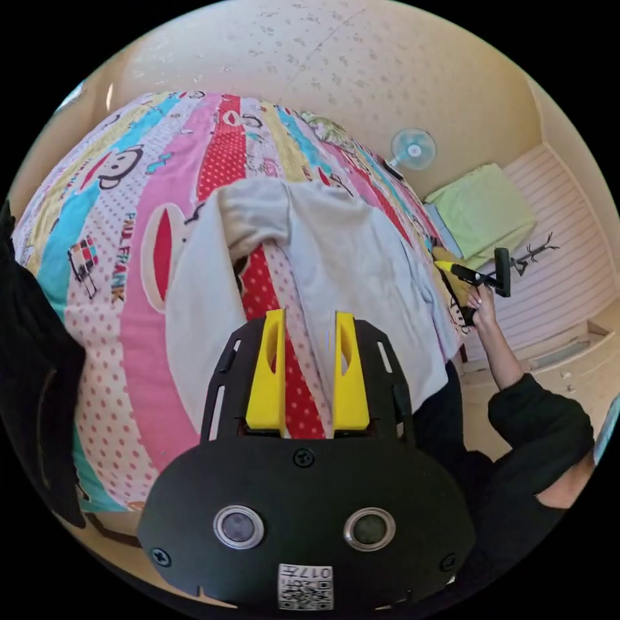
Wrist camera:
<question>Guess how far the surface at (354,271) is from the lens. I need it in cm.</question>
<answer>About 35.9 cm.</answer>
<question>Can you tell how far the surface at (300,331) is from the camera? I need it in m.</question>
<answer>About 0.250 m.</answer>
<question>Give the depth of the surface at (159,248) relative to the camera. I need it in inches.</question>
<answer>About 7.6 in.</answer>
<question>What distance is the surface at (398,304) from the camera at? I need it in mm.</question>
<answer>About 394 mm.</answer>
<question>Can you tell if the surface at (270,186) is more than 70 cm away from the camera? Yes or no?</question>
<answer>No.</answer>
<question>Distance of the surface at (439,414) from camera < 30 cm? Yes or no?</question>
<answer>No.</answer>
